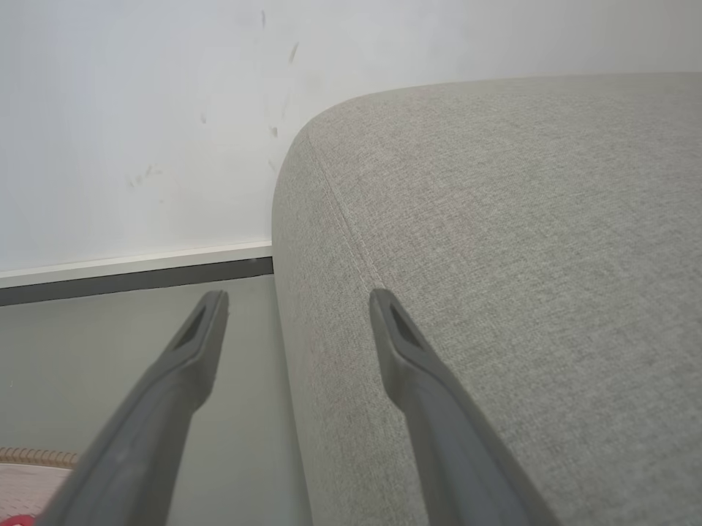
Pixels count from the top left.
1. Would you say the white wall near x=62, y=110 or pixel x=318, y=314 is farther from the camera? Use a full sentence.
From the camera's viewpoint, the farther of the white wall near x=62, y=110 and pixel x=318, y=314 is the white wall near x=62, y=110.
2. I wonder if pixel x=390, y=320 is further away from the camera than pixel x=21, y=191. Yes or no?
no
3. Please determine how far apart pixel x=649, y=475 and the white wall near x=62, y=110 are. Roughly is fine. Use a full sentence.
distance from pixel x=649, y=475 to the white wall near x=62, y=110 is roughly 58 cm
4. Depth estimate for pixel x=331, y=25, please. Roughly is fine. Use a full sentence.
Seen from the camera, pixel x=331, y=25 lies at a depth of 43 cm.
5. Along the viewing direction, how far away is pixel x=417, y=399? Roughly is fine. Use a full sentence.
The estimated depth of pixel x=417, y=399 from the camera is 7 cm.
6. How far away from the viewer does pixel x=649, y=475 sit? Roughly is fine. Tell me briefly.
Along the camera's viewing axis, pixel x=649, y=475 is 9 cm out.
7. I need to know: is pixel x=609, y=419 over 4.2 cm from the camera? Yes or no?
yes
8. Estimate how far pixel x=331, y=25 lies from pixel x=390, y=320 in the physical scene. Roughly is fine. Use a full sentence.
A string stretched from pixel x=390, y=320 to pixel x=331, y=25 would measure 44 cm.
